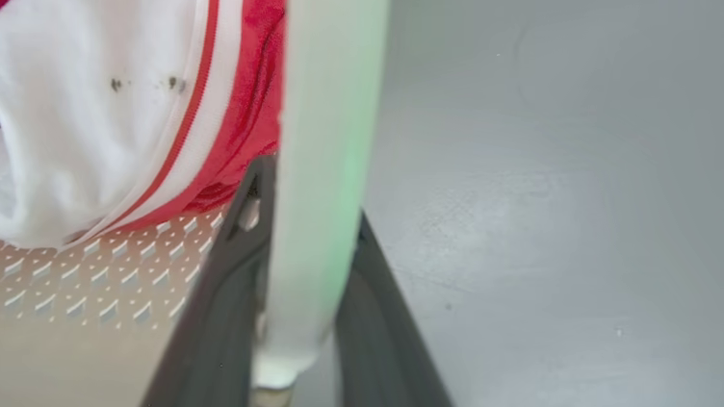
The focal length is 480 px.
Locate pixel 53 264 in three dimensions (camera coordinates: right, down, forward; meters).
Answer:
(-0.123, 0.025, 0.177)

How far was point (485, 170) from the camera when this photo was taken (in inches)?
9.90

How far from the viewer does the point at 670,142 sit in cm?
24.2

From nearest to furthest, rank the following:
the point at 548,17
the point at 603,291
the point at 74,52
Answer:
the point at 74,52 → the point at 548,17 → the point at 603,291

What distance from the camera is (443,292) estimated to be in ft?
0.946

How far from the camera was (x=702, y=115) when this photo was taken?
23.6cm

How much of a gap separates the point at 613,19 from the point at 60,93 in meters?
0.227

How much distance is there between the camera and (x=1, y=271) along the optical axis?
17.2cm

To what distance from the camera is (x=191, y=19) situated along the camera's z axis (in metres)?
0.152

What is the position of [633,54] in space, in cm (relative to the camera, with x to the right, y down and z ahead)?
(12.0, -6.7, 22.4)

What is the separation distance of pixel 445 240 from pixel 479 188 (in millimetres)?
35

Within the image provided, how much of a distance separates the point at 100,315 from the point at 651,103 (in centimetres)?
25.3

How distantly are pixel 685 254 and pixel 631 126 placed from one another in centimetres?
7.8

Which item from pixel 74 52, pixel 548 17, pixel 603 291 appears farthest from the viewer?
pixel 603 291

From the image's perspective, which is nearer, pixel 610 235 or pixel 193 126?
pixel 193 126

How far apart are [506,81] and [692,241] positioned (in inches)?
5.02

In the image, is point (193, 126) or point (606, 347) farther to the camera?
point (606, 347)

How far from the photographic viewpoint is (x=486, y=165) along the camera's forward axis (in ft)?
0.822

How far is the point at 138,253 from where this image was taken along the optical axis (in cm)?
18.4

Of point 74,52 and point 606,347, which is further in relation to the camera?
point 606,347

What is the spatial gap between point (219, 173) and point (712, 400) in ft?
1.036

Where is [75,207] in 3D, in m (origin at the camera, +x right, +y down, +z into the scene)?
(-0.097, 0.002, 0.150)

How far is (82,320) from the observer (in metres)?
0.164
